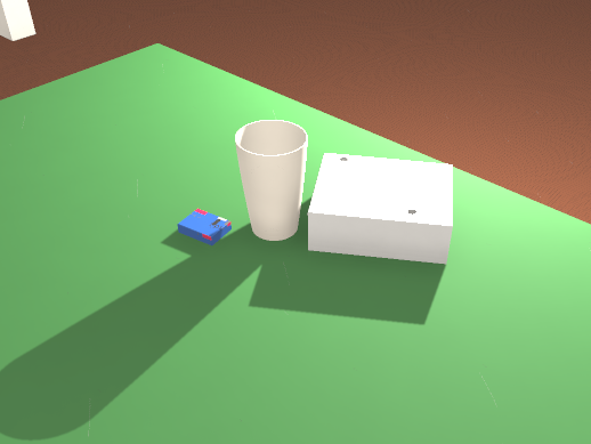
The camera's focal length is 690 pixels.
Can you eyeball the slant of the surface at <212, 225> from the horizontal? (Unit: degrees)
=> 1
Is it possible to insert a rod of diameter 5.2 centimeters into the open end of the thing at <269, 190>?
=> yes
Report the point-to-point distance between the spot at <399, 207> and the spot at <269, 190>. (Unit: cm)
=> 17.1
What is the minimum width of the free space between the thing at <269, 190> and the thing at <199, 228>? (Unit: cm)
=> 2.6
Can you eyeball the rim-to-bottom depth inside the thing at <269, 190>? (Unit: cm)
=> 13.9
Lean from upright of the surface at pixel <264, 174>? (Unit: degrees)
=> 5
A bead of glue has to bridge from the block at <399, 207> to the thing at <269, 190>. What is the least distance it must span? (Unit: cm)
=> 1.4
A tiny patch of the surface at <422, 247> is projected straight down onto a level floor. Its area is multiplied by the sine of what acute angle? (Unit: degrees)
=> 0
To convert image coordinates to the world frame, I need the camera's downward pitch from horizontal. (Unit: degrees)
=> 37
